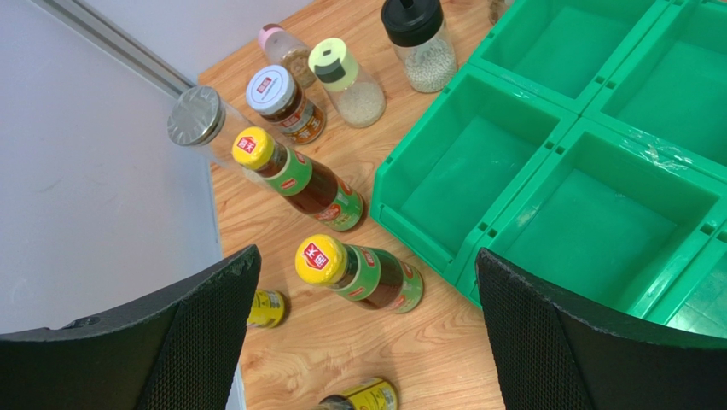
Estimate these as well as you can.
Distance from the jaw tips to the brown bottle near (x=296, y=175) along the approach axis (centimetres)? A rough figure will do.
14

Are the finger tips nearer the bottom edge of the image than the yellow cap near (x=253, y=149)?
Yes.

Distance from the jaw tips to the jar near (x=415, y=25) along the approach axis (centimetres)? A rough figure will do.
29

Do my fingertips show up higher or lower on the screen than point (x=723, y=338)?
Higher.

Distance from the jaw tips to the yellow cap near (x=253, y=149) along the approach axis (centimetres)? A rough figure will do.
13

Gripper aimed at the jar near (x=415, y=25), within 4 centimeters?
No.

